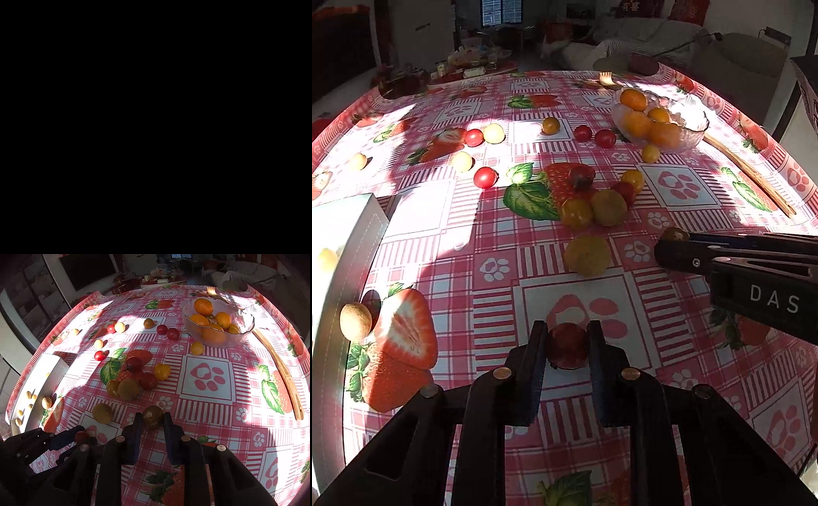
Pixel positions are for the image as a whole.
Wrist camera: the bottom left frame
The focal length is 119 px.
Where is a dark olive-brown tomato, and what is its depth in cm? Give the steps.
Pixel: (153, 417)
Edges: (153, 405), (153, 428)
Span in pixels = 428 − 405 = 23 px
Real span ≈ 2.4 cm
Depth = focal length × real span ÷ span in pixels = 119 × 2.4 ÷ 23 = 12.4 cm
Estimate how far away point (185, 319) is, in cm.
14.4
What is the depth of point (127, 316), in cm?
28.1
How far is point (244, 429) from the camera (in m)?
0.10
